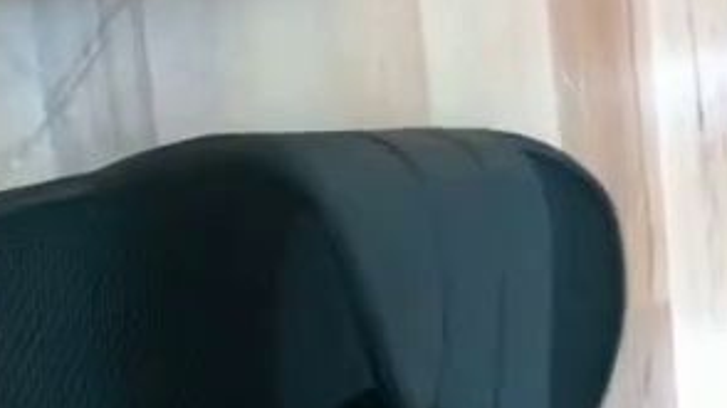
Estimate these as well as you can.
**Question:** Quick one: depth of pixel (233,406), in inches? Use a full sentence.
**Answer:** Pixel (233,406) sits 5.5 inches from the camera.

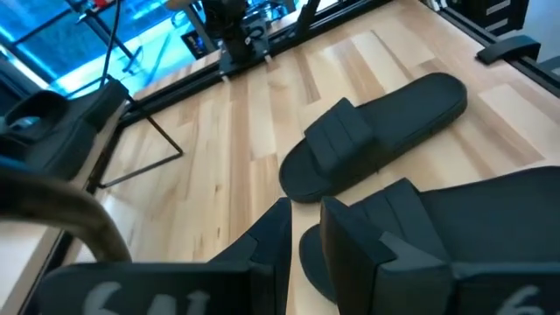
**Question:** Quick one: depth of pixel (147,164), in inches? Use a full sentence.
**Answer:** Pixel (147,164) sits 22.3 inches from the camera.

